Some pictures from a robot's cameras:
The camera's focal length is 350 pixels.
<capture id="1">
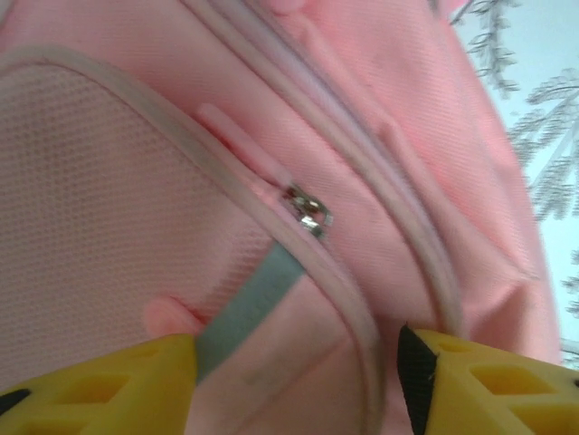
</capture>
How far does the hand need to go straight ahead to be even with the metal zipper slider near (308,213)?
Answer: 0.9 centimeters.
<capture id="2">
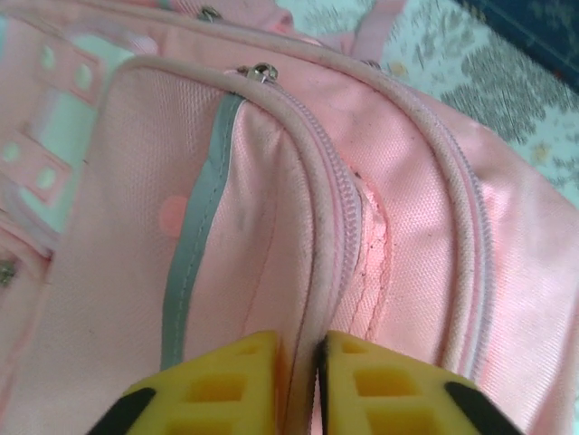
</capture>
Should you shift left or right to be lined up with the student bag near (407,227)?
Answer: Right.
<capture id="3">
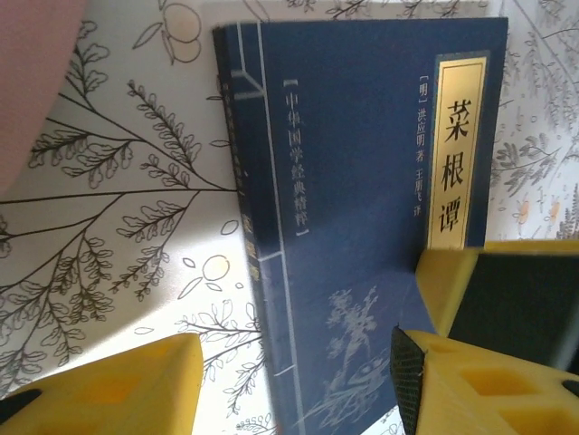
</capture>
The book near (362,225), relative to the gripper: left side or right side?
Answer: Right.
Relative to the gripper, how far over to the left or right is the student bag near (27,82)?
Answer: Left 5.6 centimeters.
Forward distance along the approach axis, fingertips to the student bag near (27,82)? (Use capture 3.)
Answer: 0.6 centimeters.
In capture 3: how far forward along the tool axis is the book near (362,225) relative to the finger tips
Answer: 4.9 centimeters.
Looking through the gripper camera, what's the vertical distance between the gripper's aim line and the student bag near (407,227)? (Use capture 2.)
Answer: Up 2.3 centimeters.
